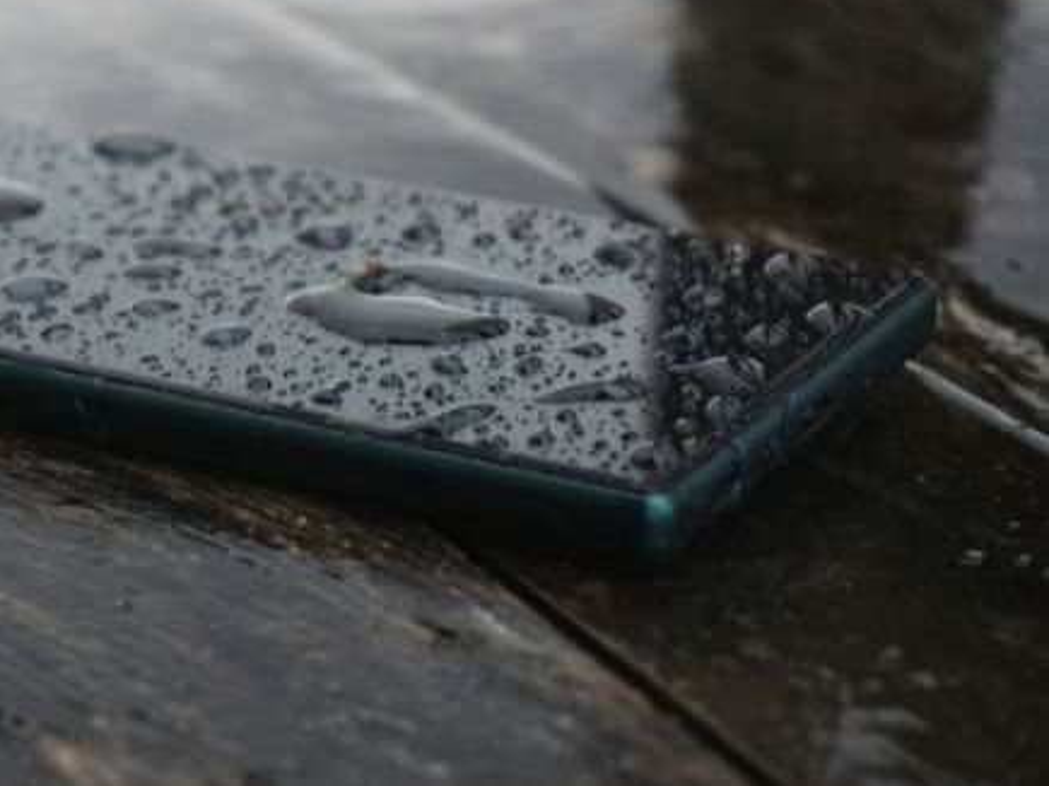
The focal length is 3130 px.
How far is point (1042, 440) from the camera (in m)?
0.340
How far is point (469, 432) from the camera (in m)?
0.315
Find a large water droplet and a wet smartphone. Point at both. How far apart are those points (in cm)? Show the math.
Large water droplet: at (500, 288), depth ≈ 35.0 cm
Wet smartphone: at (252, 319), depth ≈ 34.4 cm
Offset in the image plane ≈ 2.8 cm
Depth offset = 35.0 - 34.4 = 0.6 cm
Total distance = sqrt(offset in the image plane^2 + depth offset^2) = sqrt(2.8^2 + 0.6^2) = 2.9 cm
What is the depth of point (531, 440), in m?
0.312
